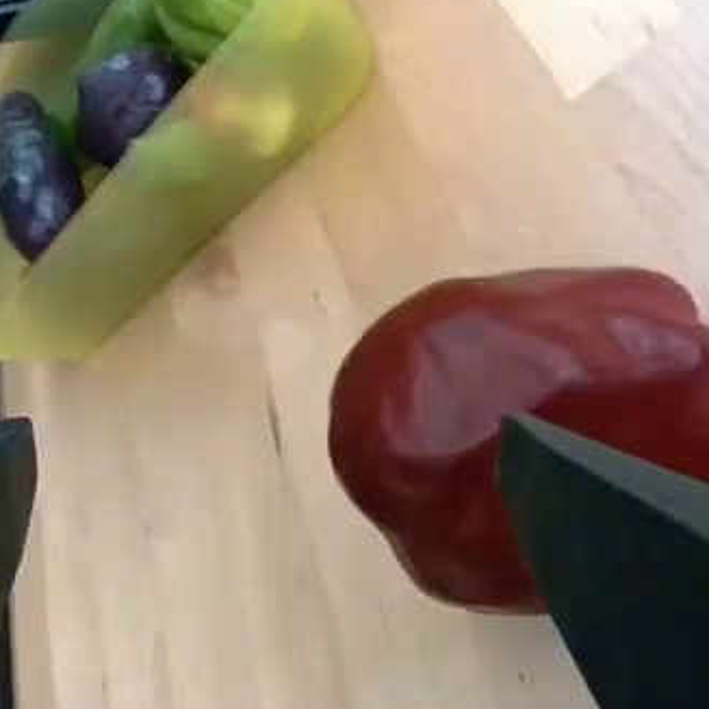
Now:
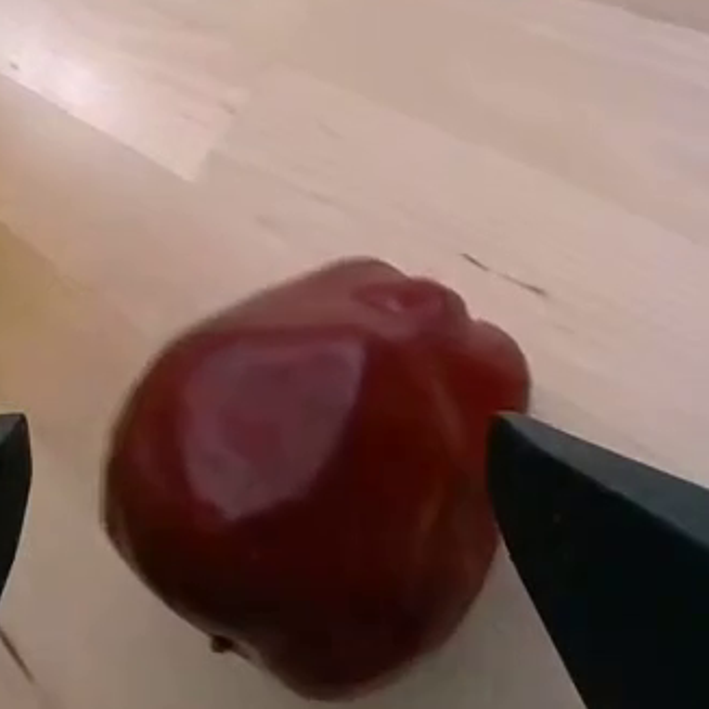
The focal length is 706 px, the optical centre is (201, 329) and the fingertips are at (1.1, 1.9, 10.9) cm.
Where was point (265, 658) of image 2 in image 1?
[393, 549]
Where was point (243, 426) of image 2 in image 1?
[435, 388]
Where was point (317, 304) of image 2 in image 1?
[561, 307]
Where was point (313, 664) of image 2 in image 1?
[423, 569]
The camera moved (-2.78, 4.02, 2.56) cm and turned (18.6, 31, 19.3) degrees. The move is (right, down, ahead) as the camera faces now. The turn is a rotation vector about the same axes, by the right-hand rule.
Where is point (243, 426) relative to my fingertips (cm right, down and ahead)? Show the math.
Same point in image 1: (435, 388)
Lens distortion: small
With the camera's turn undone = (435, 388) rotated by (-18.6, -31, -19.3) degrees = (97, 608)
Shift in y = 608 − 426 = 182 px
Pixels from centre = 608 − 329 = 279 px
Depth = (focal length × move down − pixels from centre × move ahead) ÷ shift = (706 × 4.02 − 279 × 2.56) ÷ 182 = (2838.12 − 714.24) ÷ 182 = 2123.88 ÷ 182 = 11.7 cm
Right of the camera = (x − centre x) × depth ÷ focal length = (243 − 201) × 11.7 ÷ 706 = 0.7 cm
Down from the camera = (y − centre y) × depth ÷ focal length = (426 − 329) × 11.7 ÷ 706 = 1.6 cm
From the fingertips = (right, down, depth) − fingertips = (0.7, 1.6, 11.7) − (1.1, 1.9, 10.9) = (-0.4, -0.3, 0.8) cm
Between the fingers? maybe
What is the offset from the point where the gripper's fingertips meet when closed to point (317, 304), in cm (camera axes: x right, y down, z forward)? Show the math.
Same point in image 1: (561, 307)
Lens distortion: small
With the camera's turn undone = (561, 307) rotated by (-18.6, -31, -19.3) degrees = (172, 485)
Shift in y = 485 − 304 = 181 px
Pixels from centre = 485 − 329 = 156 px
Depth = (focal length × move down − pixels from centre × move ahead) ÷ shift = (706 × 4.02 − 156 × 2.56) ÷ 181 = (2838.12 − 399.36) ÷ 181 = 2438.76 ÷ 181 = 13.5 cm
Right of the camera = (x − centre x) × depth ÷ focal length = (317 − 201) × 13.5 ÷ 706 = 2.2 cm
Down from the camera = (y − centre y) × depth ÷ focal length = (304 − 329) × 13.5 ÷ 706 = -0.5 cm
From the fingertips = (right, down, depth) − fingertips = (2.2, -0.5, 13.5) − (1.1, 1.9, 10.9) = (1.1, -2.4, 2.6) cm
Between the fingers? no
